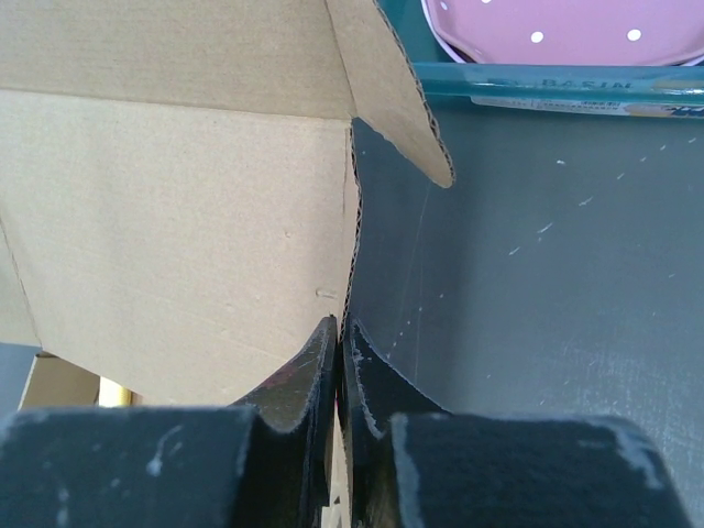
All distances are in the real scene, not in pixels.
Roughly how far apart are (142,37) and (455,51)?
7.13 inches

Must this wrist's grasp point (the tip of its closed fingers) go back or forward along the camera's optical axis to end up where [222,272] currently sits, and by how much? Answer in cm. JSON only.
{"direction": "forward", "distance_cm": 5.2}

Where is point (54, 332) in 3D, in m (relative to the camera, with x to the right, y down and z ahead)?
(-0.200, 0.044, 0.287)

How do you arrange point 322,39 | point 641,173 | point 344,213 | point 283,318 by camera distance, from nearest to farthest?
point 322,39, point 344,213, point 283,318, point 641,173

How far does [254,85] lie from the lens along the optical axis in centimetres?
15.8

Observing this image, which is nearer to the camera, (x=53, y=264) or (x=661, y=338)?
(x=661, y=338)

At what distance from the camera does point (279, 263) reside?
0.184 meters

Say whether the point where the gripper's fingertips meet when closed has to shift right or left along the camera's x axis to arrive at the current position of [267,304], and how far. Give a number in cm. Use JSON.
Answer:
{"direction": "left", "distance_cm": 3.4}

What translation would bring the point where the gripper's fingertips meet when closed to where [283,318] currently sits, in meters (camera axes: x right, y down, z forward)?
(-0.027, 0.003, 0.045)

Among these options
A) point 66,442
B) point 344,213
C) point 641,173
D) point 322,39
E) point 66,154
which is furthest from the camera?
point 641,173

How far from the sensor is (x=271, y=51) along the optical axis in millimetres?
148

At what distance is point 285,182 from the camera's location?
170mm

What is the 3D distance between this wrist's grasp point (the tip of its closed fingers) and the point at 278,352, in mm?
64

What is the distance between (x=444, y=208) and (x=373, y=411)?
0.745 feet

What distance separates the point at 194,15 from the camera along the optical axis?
15.2 cm

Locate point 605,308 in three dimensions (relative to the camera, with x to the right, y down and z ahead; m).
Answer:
(0.144, 0.023, 0.243)

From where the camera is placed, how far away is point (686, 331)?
0.228 metres

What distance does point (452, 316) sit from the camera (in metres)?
0.273

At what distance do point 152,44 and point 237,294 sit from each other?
10.8 cm

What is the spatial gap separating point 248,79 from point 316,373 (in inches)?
4.58

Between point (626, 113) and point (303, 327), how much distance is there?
0.207 metres

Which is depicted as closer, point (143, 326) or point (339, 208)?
point (339, 208)

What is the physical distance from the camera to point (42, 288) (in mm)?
276

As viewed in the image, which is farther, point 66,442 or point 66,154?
point 66,154

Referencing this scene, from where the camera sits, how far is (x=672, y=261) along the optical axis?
0.770 ft

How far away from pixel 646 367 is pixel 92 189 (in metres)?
0.311

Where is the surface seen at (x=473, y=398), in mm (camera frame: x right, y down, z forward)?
(74, 80, 262)
